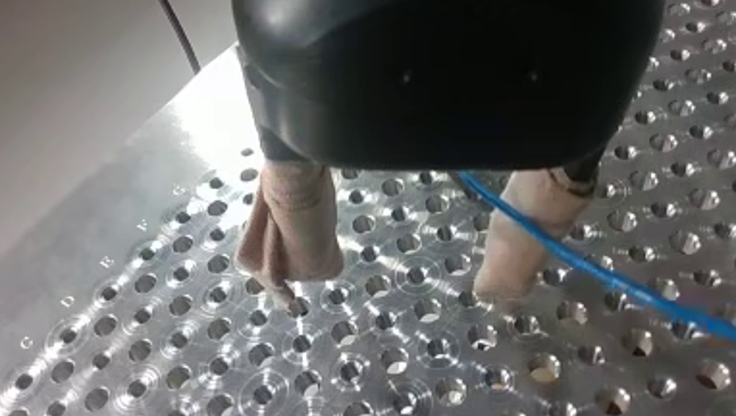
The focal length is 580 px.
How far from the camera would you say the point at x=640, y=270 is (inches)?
7.2
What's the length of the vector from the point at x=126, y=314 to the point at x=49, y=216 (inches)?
2.9
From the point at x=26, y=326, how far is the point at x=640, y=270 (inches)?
8.6
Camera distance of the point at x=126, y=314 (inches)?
8.5
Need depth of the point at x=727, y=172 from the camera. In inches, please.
7.9
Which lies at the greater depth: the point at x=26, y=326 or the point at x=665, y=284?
point at x=26, y=326
